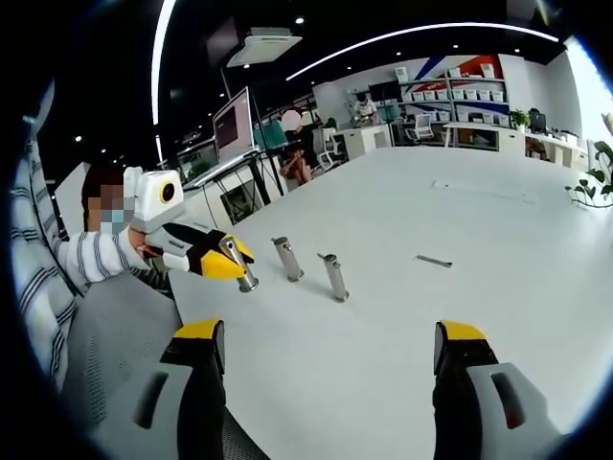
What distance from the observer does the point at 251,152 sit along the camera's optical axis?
60.6 cm

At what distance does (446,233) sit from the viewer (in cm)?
28.3

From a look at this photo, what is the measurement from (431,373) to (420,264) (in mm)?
148

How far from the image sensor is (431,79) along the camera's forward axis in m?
3.284

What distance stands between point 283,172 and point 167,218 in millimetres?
2232

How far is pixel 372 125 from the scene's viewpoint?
3.956 metres

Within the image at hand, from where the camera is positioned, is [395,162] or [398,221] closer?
[398,221]

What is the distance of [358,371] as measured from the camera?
152 mm

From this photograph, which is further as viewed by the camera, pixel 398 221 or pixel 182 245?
pixel 398 221

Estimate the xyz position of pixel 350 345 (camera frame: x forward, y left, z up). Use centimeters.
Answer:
(18.0, -3.0, -11.0)

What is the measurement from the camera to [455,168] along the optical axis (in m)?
0.528

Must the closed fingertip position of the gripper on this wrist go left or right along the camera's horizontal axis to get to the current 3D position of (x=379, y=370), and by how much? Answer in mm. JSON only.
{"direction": "right", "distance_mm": 50}

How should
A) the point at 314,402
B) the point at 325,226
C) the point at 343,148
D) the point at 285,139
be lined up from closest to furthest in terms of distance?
the point at 314,402
the point at 325,226
the point at 285,139
the point at 343,148

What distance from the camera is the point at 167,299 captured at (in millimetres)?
306

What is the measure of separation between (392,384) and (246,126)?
760 millimetres

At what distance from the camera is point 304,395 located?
5.59 inches

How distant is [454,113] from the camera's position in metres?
3.305

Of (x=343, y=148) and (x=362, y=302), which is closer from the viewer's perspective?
(x=362, y=302)

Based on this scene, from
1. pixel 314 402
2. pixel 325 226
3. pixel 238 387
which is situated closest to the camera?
pixel 314 402

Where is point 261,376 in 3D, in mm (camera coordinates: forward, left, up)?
(166, 59, -145)

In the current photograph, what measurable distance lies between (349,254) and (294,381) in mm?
201

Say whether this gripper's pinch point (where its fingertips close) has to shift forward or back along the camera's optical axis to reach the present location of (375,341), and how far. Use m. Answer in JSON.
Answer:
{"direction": "forward", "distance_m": 0.050}

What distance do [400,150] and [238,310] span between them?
96.3 centimetres

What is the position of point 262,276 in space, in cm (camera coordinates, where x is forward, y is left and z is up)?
(31.5, 9.2, -6.7)

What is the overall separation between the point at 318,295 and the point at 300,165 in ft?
6.958

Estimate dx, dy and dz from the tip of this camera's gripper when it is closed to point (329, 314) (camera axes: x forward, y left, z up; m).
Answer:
(0.095, -0.008, -0.030)

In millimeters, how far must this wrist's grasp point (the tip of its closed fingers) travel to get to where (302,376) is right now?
84
